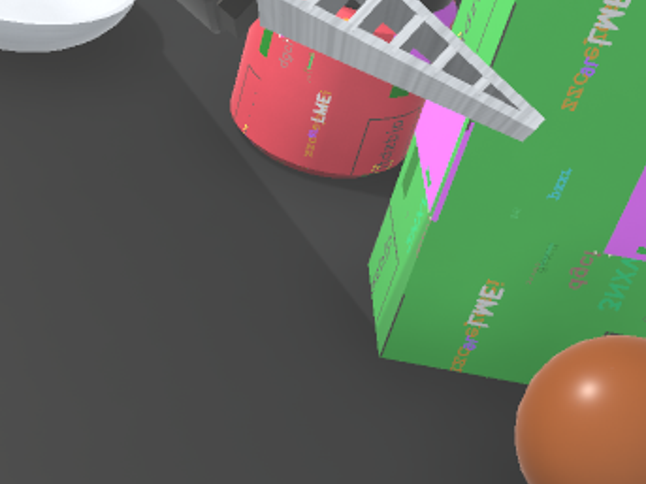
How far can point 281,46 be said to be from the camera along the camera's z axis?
59.2cm

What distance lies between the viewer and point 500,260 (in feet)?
1.649

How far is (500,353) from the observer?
1.729ft

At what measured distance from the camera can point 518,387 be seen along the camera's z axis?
535mm

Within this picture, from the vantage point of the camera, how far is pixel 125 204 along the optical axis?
0.565 m

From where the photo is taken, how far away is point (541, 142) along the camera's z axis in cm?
47.5

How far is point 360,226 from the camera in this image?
1.957 feet

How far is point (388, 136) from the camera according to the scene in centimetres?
61.4
